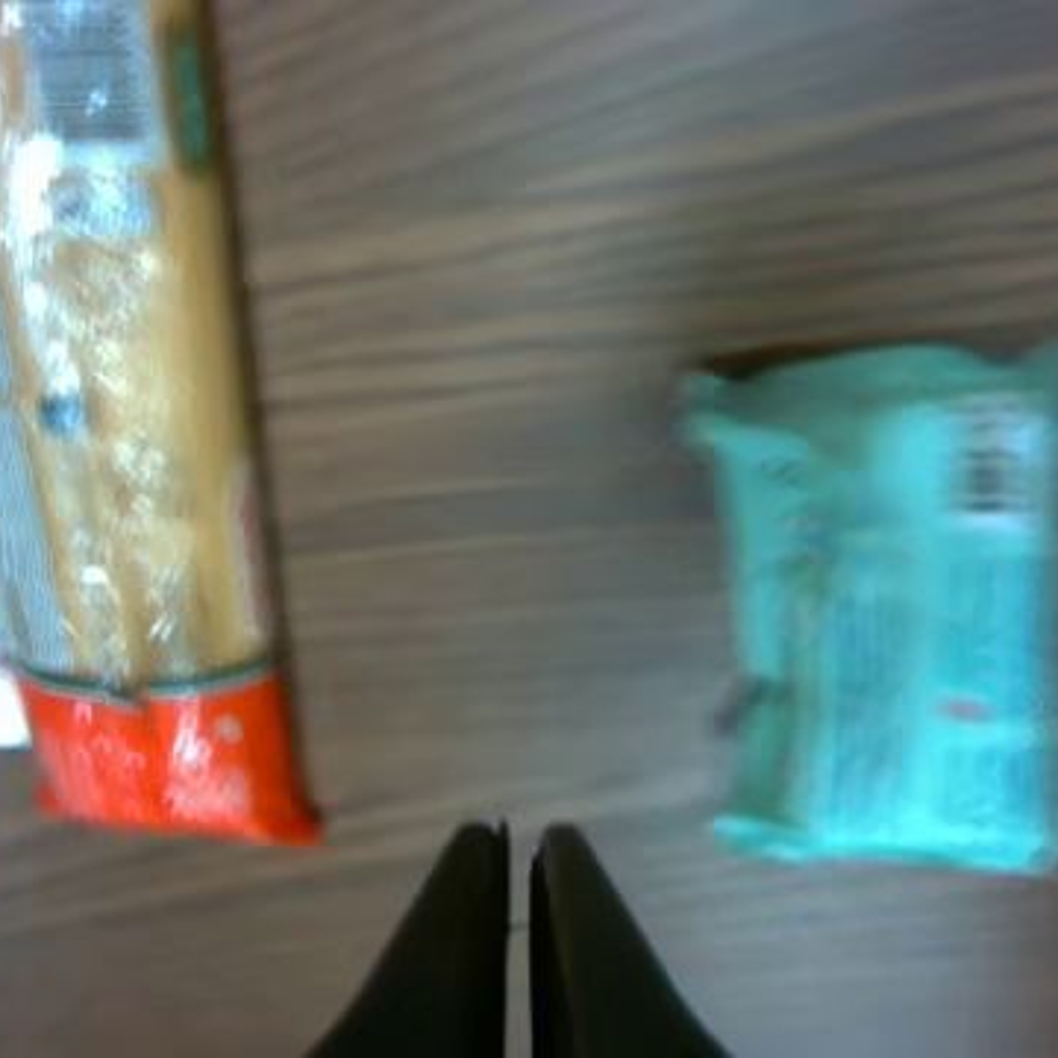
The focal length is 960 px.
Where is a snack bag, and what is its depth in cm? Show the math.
Position in the image: (889, 451)
Edges: (881, 351), (881, 856)
Span in the image = 856 - 351 = 505 px
Physical span ≈ 11.5 cm
Depth = focal length * physical span / span in the image = 960 * 11.5 / 505 = 21.9 cm
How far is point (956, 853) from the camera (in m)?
0.215
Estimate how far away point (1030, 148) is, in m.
0.203
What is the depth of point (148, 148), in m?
0.216
